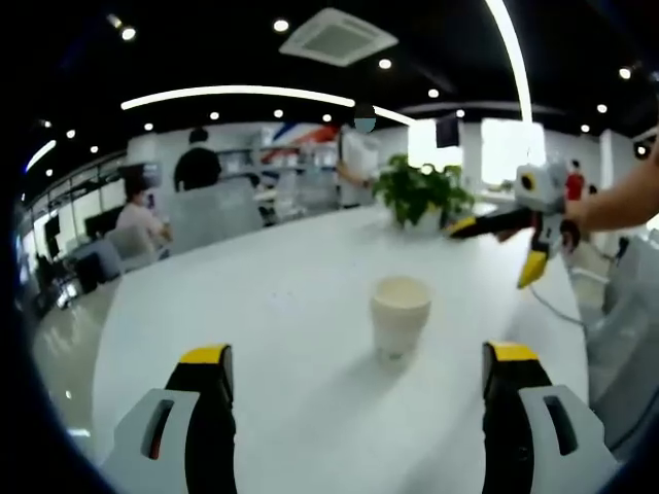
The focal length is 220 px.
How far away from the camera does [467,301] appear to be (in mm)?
397

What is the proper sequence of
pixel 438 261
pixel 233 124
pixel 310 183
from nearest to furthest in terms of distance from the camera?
pixel 438 261
pixel 310 183
pixel 233 124

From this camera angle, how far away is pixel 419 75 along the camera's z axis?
2898 mm

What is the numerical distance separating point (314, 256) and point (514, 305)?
54.9cm

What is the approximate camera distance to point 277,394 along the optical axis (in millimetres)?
223

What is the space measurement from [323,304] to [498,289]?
1.292ft

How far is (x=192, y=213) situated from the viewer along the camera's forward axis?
0.773 metres

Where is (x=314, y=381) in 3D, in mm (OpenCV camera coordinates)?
(-47, 166, 248)

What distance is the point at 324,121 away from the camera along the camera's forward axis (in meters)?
5.489

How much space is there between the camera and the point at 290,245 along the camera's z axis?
76.1cm

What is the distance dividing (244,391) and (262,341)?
10.4cm

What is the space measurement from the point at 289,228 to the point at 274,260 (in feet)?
1.242

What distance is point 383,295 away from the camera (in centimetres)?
23.3

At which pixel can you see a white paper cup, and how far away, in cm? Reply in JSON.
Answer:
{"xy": [399, 314], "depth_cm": 21.3}

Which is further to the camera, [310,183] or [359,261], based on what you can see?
[310,183]

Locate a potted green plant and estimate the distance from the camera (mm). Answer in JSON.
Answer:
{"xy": [420, 193], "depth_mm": 694}

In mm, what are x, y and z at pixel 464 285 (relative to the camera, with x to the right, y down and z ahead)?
(261, 74, 453)

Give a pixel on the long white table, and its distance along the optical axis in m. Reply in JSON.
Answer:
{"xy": [257, 308], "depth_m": 0.403}

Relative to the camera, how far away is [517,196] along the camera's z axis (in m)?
0.252

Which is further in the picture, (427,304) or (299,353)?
(299,353)
